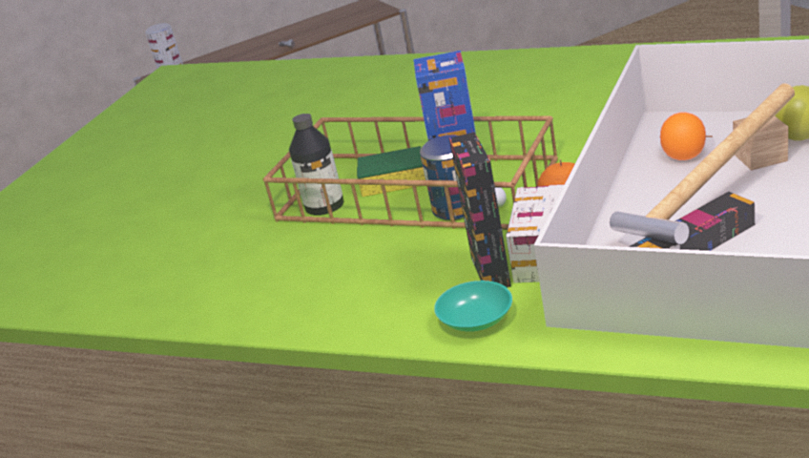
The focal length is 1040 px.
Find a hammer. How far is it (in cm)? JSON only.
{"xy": [694, 180], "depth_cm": 137.3}
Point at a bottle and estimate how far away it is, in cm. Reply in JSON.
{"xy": [314, 165], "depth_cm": 160.8}
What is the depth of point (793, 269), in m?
1.121
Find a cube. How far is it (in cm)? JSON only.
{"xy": [765, 145], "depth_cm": 149.8}
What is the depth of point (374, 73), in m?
2.130
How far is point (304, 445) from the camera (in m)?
2.598
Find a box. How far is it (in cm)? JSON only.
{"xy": [480, 208], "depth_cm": 131.5}
